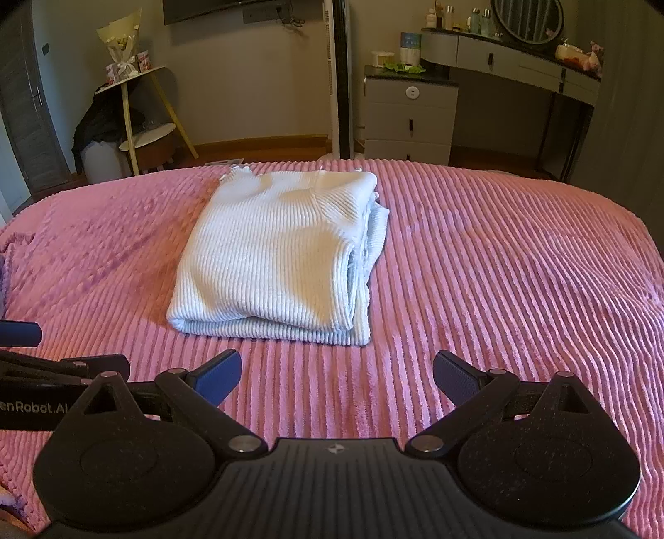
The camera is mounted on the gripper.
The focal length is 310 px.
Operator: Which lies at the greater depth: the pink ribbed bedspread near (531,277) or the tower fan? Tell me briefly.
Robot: It's the tower fan.
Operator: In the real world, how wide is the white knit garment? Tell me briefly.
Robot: Somewhere near 19.6 centimetres.
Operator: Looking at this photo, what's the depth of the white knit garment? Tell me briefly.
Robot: It's 27.7 centimetres away.
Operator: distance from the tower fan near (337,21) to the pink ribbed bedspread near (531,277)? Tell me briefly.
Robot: Best guess: 138.3 centimetres.
